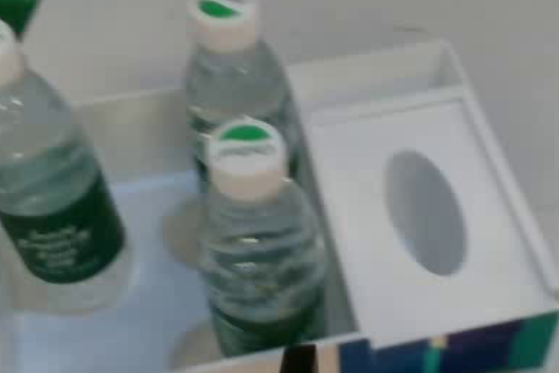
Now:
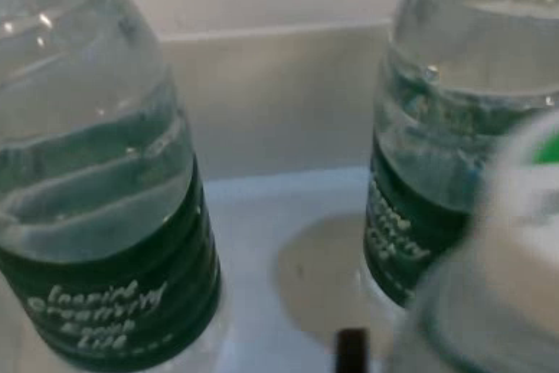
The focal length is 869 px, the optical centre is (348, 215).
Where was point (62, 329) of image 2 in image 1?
[38, 256]
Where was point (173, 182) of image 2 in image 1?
[85, 176]
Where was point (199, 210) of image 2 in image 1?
[103, 191]
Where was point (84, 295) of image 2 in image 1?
[48, 234]
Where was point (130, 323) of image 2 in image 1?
[74, 250]
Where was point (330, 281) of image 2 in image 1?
[193, 232]
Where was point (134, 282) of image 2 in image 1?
[73, 226]
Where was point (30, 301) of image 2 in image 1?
[20, 242]
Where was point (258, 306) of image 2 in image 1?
[152, 250]
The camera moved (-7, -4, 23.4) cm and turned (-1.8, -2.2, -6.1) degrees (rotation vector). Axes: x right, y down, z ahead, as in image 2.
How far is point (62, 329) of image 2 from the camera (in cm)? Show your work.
In image 1: (38, 256)
Lens distortion: small
Without the rotation = (38, 256) rotated by (1.8, 2.2, 6.1) degrees = (74, 197)
Disparity in y = 197 - 329 = -132 px
Pixels from centre = 197 - 215 = -18 px
Depth = (focal length * move down - pixels from centre * move ahead) / disparity = (869 * (-4) - (-18) * 23.4) / (-132) = (-3476 - (-421.2)) / (-132) = -3054.8 / (-132) = 23.1 cm
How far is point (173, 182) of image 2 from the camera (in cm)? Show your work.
In image 1: (85, 176)
Lens distortion: small
Without the rotation = (85, 176) rotated by (1.8, 2.2, 6.1) degrees = (127, 123)
Disparity in y = 123 - 182 = -59 px
Pixels from centre = 123 - 215 = -92 px
Depth = (focal length * move down - pixels from centre * move ahead) / disparity = (869 * (-4) - (-92) * 23.4) / (-59) = (-3476 - (-2152.8)) / (-59) = -1323.2 / (-59) = 22.4 cm
